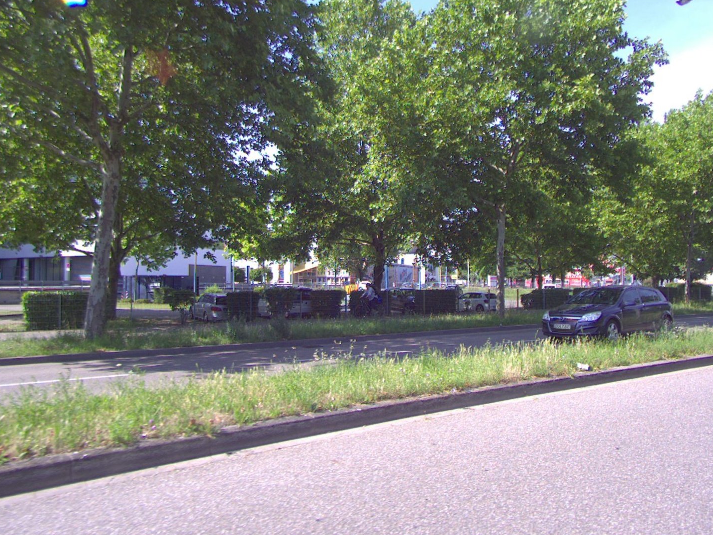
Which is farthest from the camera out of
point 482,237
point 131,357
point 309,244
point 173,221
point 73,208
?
point 482,237

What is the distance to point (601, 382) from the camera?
6.88 meters

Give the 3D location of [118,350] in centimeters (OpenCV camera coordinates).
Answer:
(-543, 182, 1100)

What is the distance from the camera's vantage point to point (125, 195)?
20172 millimetres

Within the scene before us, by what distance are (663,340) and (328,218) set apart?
22822 millimetres

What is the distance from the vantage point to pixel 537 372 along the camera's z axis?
6.69 meters

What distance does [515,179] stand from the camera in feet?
64.4

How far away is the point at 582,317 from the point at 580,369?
241 inches

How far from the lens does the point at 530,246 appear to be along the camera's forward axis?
34074 millimetres

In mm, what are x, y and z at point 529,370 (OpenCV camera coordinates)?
(2354, 1344, 6717)

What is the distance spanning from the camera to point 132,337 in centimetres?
1204

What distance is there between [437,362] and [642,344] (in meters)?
4.33

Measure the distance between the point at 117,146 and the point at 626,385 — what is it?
13.0 metres

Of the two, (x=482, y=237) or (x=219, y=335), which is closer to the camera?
(x=219, y=335)

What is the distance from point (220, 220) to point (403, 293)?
10496 mm

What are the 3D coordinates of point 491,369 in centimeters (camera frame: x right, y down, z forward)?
(172, 125, 628)

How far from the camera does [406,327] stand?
51.0 ft

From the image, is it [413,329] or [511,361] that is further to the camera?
[413,329]

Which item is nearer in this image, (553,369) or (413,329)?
(553,369)

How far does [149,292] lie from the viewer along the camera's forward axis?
45158mm

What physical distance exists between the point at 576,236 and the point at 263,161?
1036 inches

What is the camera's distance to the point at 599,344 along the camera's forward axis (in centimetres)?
905

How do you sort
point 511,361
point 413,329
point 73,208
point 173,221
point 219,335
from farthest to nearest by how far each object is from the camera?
1. point 173,221
2. point 73,208
3. point 413,329
4. point 219,335
5. point 511,361
